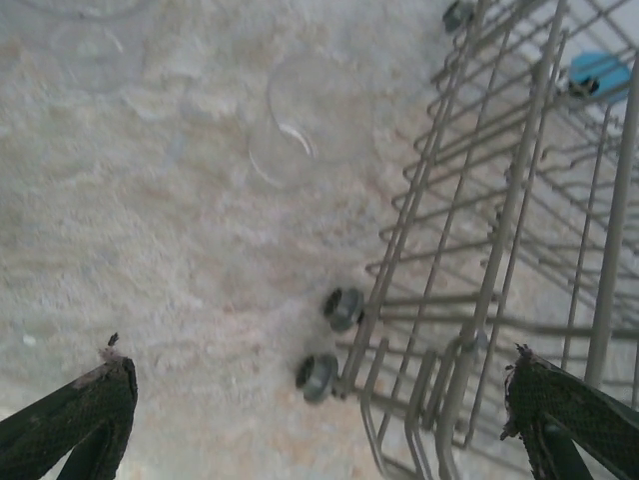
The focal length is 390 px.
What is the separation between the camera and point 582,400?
7.0cm

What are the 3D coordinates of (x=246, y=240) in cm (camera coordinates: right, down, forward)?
(-5.3, -0.1, 28.8)

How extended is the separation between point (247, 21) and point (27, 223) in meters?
0.226

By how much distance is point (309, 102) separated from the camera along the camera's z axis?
33.3 centimetres

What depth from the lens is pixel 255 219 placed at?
0.294 m

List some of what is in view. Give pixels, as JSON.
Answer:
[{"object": "clear cup", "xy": [301, 124]}]

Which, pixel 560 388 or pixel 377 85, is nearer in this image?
pixel 560 388

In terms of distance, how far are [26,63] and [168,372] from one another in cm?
21.8

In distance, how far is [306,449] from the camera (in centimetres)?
27.7

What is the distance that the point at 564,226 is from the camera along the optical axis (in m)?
0.447

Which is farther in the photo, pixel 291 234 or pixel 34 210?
pixel 291 234

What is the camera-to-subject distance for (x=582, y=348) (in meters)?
0.422

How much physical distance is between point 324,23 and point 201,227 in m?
0.224

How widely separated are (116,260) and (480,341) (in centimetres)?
21.8

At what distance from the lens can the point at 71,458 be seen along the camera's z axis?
0.081 m

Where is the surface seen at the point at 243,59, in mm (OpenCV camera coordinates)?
(-61, -147, 315)

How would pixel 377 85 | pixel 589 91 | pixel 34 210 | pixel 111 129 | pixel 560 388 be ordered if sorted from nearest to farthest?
pixel 560 388
pixel 34 210
pixel 111 129
pixel 377 85
pixel 589 91

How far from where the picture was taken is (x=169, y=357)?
0.251 metres
